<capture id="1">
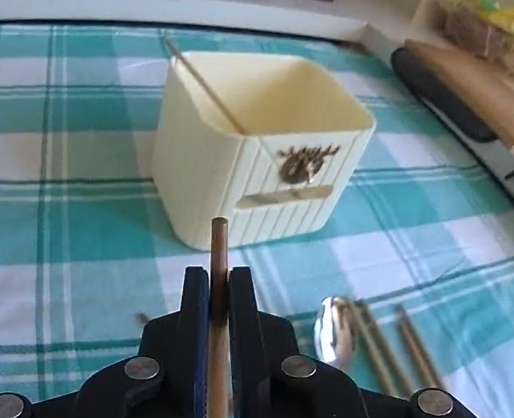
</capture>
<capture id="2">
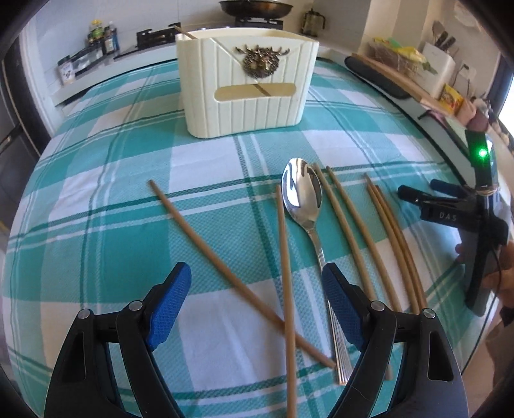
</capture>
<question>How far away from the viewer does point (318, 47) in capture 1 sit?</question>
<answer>78.8 centimeters</answer>
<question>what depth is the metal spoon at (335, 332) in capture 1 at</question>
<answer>33.5 centimeters</answer>
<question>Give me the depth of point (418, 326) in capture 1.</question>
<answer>38.6 centimeters</answer>
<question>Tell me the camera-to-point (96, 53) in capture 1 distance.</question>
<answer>56.8 centimeters</answer>
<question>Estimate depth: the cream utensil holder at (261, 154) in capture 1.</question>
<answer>31.6 centimeters</answer>
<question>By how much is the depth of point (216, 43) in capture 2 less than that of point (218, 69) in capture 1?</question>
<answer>25.7 centimeters</answer>
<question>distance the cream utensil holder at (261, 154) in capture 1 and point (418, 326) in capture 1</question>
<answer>22.4 centimeters</answer>
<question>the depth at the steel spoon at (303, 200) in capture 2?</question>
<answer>17.1 centimeters</answer>
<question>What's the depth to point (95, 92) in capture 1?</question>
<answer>50.0 centimeters</answer>
